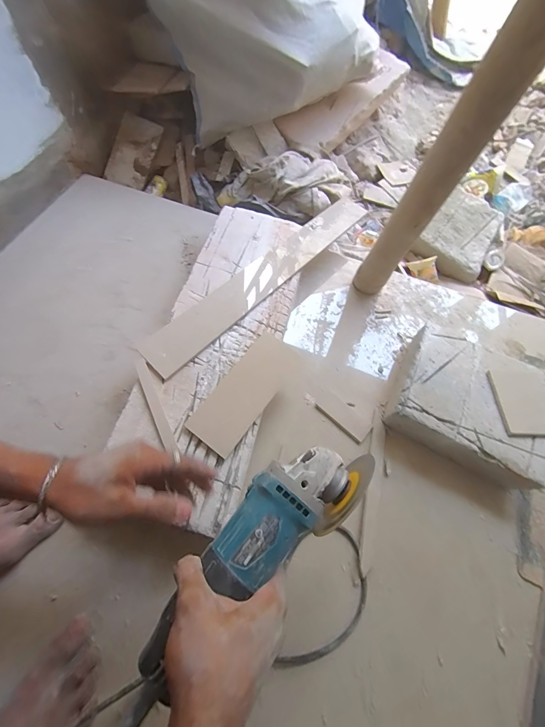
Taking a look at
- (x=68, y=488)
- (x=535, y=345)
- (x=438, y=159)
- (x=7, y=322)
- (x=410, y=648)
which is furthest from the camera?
(x=535, y=345)

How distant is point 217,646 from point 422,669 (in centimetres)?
36.9

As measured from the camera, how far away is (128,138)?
2.760 feet

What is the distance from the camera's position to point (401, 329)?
682 mm

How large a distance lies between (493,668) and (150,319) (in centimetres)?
73.3

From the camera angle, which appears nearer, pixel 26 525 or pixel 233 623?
pixel 233 623

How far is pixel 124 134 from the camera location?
0.834 m

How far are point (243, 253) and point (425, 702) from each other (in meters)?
0.713

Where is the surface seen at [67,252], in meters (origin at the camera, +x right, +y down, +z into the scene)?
(-0.460, -0.253, 0.700)

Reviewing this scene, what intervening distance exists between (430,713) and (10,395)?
75.7cm

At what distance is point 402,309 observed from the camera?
705mm

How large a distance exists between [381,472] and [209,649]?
37.9 centimetres

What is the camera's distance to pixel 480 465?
1.758 feet

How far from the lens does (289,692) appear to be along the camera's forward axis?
0.449 metres

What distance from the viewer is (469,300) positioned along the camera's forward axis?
725 mm

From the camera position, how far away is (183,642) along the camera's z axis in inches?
10.28

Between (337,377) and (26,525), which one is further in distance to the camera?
(337,377)

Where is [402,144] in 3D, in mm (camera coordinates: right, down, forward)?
(397, -679, 973)

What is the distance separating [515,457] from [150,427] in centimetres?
53.8

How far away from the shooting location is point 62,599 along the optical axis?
46.4 centimetres

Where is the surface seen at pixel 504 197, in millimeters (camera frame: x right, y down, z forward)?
(619, -454, 875)

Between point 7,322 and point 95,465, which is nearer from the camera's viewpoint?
point 95,465

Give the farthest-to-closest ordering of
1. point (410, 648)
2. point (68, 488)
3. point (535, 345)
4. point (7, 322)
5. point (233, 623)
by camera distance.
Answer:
1. point (535, 345)
2. point (7, 322)
3. point (410, 648)
4. point (68, 488)
5. point (233, 623)
